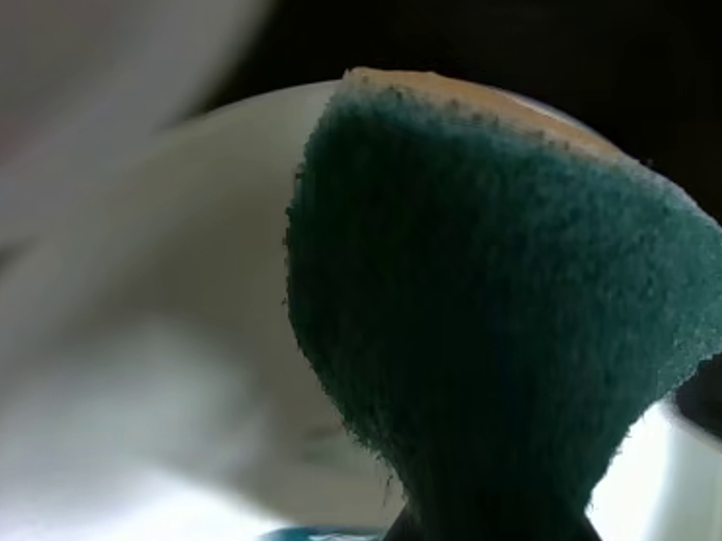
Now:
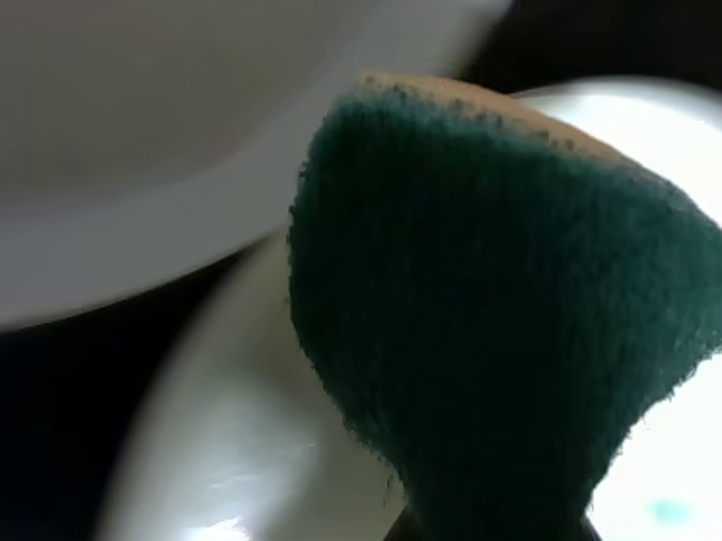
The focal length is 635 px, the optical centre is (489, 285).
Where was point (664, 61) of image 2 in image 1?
[464, 61]
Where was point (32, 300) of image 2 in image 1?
out of view
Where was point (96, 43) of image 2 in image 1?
out of view
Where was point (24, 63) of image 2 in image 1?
out of view
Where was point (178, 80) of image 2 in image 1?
out of view
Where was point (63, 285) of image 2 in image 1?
out of view
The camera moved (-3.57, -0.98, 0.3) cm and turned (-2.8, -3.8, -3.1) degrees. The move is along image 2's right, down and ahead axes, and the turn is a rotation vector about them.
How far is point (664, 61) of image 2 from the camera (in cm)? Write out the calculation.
Match in image 1: (464, 61)
Lens distortion: small
With the camera's turn undone = (464, 61) rotated by (2.8, 3.8, 3.1) degrees = (519, 26)
Shift in x = 519 - 664 = -145 px
Pixels from centre = 519 - 489 = 30 px
Depth = (focal length × move right - pixels from centre × move ahead) / shift = (635 × (-3.57) - 30 × 0.3) / (-145) = (-2266.95 - 9) / (-145) = -2275.95 / (-145) = 15.7 cm
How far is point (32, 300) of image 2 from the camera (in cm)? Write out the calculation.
Match in image 1: out of view, so can't triangulate
Depth ≈ 10.2 cm
